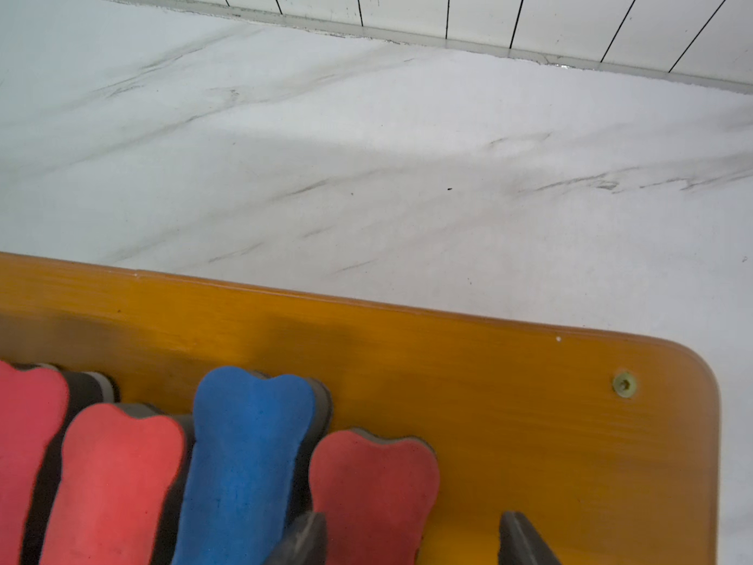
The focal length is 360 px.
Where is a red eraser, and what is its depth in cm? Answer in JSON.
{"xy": [123, 453], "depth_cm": 10.9}
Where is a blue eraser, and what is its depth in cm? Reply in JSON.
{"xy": [260, 421], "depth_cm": 10.8}
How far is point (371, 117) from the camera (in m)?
0.306
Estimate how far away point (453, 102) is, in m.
0.305
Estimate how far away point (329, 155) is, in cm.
30.1
